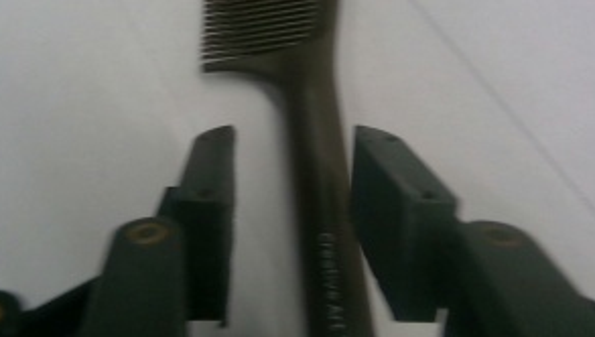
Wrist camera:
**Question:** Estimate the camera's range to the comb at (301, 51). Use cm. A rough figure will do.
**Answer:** 15 cm

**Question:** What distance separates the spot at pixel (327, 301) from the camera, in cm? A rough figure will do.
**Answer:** 12 cm

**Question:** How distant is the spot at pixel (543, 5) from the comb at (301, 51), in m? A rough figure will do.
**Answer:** 0.09 m

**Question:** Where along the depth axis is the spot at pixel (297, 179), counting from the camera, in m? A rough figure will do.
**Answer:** 0.14 m

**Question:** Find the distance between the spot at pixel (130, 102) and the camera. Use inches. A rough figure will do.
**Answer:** 6 in

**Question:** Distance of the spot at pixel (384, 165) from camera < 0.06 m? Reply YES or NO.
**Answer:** NO

